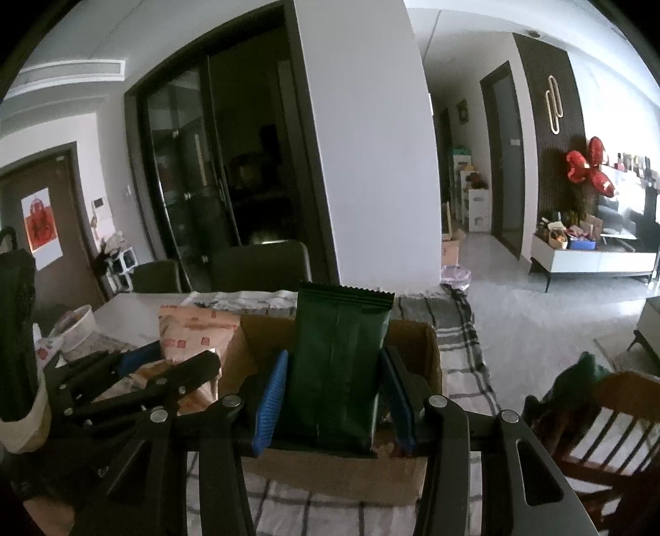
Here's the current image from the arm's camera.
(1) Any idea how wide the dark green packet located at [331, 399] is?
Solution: About 4.0 centimeters across.
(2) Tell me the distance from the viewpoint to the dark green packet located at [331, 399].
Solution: It's roughly 10.2 centimeters from the lens.
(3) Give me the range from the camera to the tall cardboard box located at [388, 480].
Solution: Close to 15.8 centimeters.
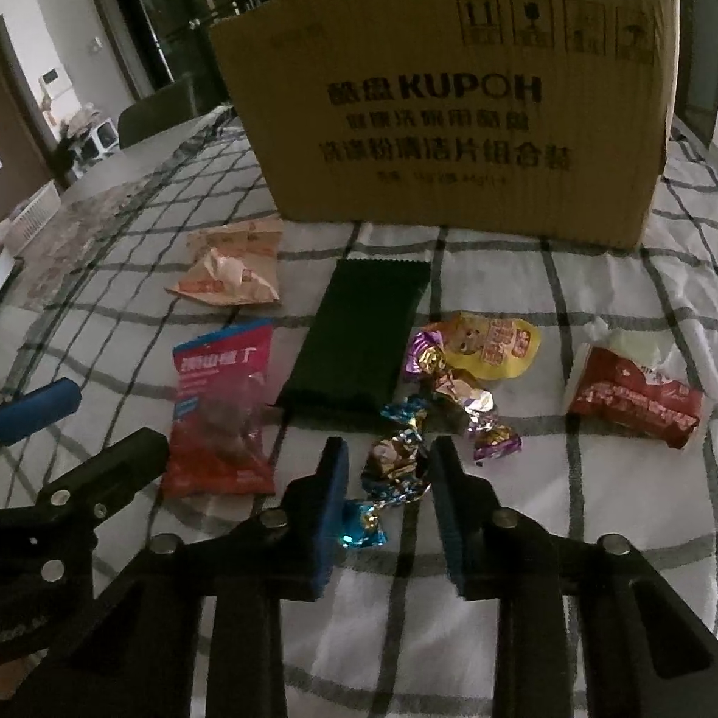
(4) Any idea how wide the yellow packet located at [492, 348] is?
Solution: About 3.6 centimeters across.
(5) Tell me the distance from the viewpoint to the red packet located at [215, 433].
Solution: It's roughly 13.9 centimeters from the lens.
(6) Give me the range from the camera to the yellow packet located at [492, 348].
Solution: Close to 13.8 centimeters.
